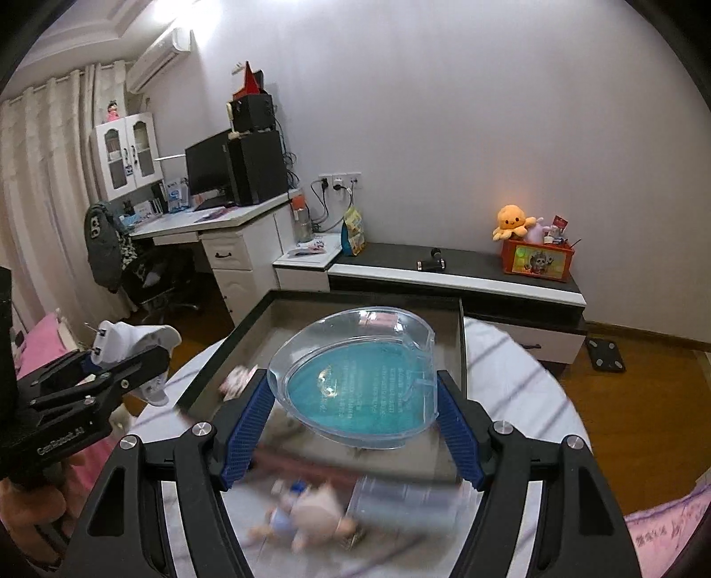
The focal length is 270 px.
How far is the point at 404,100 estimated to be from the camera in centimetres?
100.4

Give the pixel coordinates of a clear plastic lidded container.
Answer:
(400,503)

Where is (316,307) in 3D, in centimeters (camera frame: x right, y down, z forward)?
(-4.9, 0.3, 39.8)

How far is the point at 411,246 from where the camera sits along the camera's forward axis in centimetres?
138.8

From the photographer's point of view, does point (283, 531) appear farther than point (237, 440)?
Yes

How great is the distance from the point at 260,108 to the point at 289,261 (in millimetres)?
829

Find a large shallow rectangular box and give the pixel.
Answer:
(450, 463)

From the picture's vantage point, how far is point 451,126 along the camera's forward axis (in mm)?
996

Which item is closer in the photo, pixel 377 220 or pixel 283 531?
pixel 283 531

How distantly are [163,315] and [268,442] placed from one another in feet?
6.462

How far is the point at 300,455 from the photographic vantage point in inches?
7.37

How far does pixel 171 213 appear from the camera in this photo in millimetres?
1885

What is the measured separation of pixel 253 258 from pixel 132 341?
1.149m

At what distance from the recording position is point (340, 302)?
383mm

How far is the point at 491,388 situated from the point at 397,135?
124.2 centimetres

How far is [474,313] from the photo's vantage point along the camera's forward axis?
106.8cm

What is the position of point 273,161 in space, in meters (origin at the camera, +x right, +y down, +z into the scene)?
(-0.401, -0.752, 1.260)

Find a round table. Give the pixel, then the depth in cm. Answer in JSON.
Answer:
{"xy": [533, 378], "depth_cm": 27.0}

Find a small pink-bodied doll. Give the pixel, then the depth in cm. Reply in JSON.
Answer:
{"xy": [307, 516], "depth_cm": 15.4}

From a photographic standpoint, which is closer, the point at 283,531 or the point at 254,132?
the point at 283,531

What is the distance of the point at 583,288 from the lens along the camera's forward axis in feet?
3.607
